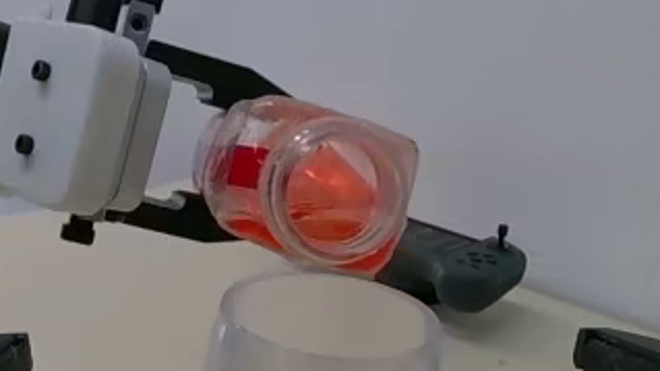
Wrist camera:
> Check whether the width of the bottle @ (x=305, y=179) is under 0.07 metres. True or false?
true
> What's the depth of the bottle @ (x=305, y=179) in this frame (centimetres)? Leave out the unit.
23.8
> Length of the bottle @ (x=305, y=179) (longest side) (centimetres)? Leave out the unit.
6.9
